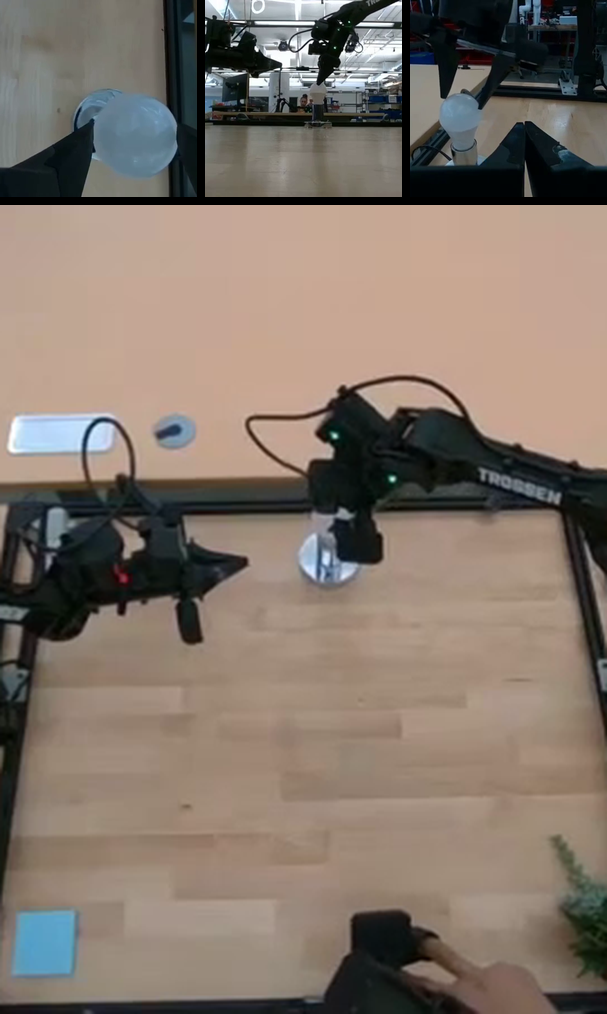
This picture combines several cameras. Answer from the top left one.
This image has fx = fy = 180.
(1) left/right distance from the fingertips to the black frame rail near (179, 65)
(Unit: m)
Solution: Right 0.081 m.
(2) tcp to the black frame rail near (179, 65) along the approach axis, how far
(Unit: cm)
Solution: 16.7 cm.
